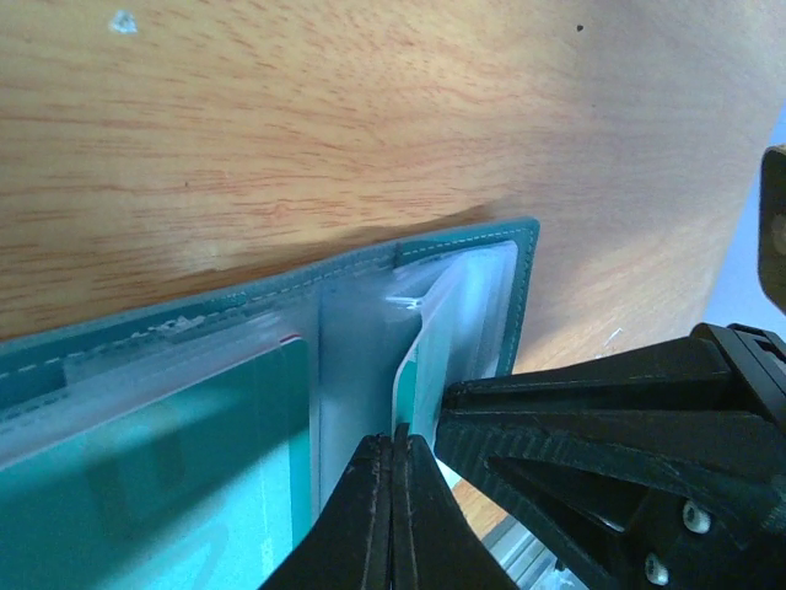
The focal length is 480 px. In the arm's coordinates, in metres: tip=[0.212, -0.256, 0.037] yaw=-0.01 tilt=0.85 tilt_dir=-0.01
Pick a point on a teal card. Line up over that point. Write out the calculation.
Teal card: pixel (187, 492)
Spot straight below the gripper: (327, 418)
Gap right in the picture ~ -0.033 m
Gap up in the picture ~ 0.005 m (measured in the arm's xy plane; from this camera angle, the point appears below the landing spot)
Picture right, in the arm's axes = (cos(yaw), sin(yaw)) = (cos(-0.01), sin(-0.01)) = (1.000, -0.010)
Picture up, in the arm's axes = (-sin(yaw), cos(yaw)) = (0.010, 1.000)
Move = gap right * picture right + gap up * picture up = -0.033 * (1.000, -0.010) + 0.005 * (0.010, 1.000) = (-0.033, 0.005) m
New position = tip + move = (0.212, -0.256) + (-0.033, 0.005) = (0.179, -0.251) m
Distance to move = sqrt((-0.033)**2 + 0.005**2) = 0.033 m
Lined up before the move (within 0.02 m)? 0.033 >= 0.02, so no
